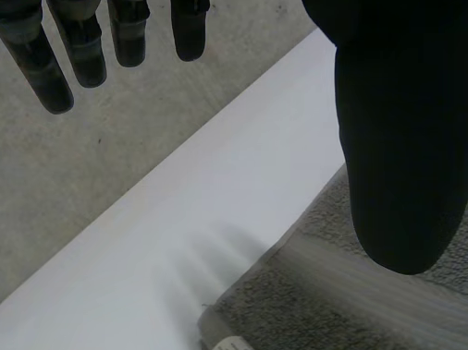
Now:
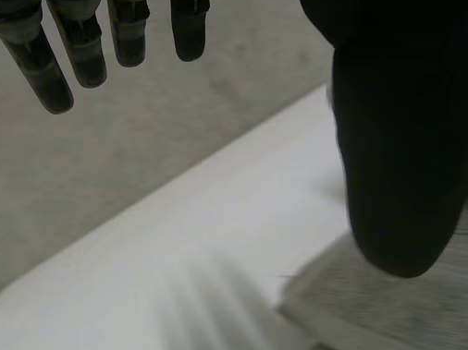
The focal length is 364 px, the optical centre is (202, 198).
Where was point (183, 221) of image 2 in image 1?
[188, 197]
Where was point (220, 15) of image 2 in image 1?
out of view
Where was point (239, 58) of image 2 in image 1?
[215, 19]
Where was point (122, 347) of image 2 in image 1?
[150, 344]
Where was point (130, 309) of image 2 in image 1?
[150, 300]
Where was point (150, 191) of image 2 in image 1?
[142, 177]
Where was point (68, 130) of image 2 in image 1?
[42, 121]
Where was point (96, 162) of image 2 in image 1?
[78, 152]
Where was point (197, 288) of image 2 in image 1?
[225, 261]
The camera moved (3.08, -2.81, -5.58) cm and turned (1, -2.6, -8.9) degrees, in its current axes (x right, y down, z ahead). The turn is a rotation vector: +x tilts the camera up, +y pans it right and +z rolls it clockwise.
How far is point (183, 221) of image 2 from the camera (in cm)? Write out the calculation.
In image 1: (188, 197)
Lens distortion: small
Without the rotation = (188, 197) rotated by (-1, 2.6, 8.9) degrees = (204, 202)
Shift in x = 204 - 183 = 21 px
Pixels from centre = 204 - 202 = 2 px
Depth = (focal length * move right - pixels from centre * move ahead) / shift = (364 * 3.08 - 2 * (-5.58)) / 21 = (1121.12 - (-11.16)) / 21 = 1132.28 / 21 = 53.9 cm
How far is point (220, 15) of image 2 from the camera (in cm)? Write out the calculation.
In image 1: out of view, so can't triangulate
Estimated depth ≈ 67.4 cm
